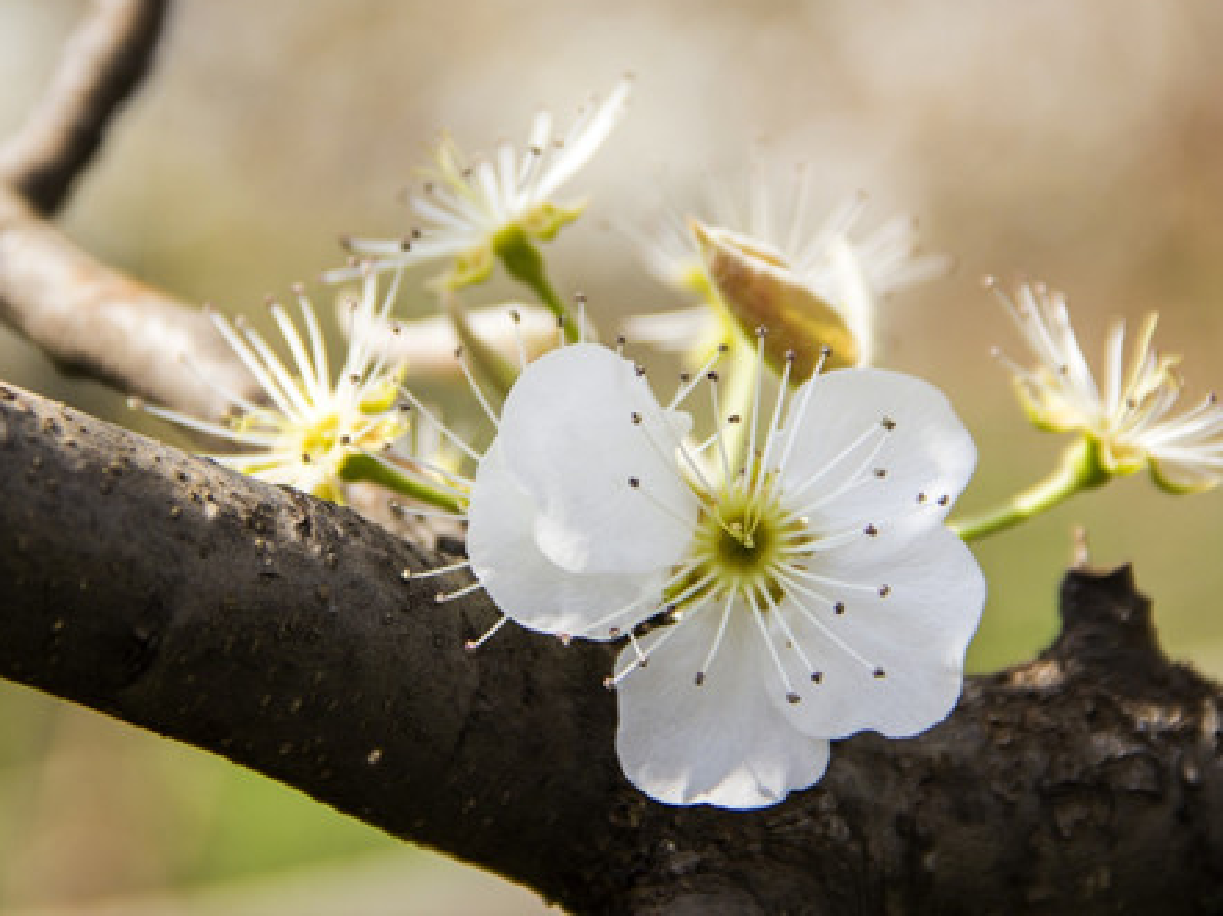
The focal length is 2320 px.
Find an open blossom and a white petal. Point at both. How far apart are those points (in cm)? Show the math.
Open blossom: at (734, 565), depth ~ 15.0 cm
White petal: at (599, 463), depth ~ 14.2 cm
Offset in the image plane ~ 1.1 cm
Depth offset = 15.0 - 14.2 = 0.8 cm
Total distance = sqrt(offset in the image plane**2 + depth offset**2) = sqrt(1.1**2 + 0.8**2) = 1.4 cm
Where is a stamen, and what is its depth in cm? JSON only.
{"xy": [770, 648], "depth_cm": 14.4}
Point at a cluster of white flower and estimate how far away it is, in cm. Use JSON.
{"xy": [731, 513], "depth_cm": 15.2}
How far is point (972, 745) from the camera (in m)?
0.163
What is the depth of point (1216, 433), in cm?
18.0
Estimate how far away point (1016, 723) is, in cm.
16.6
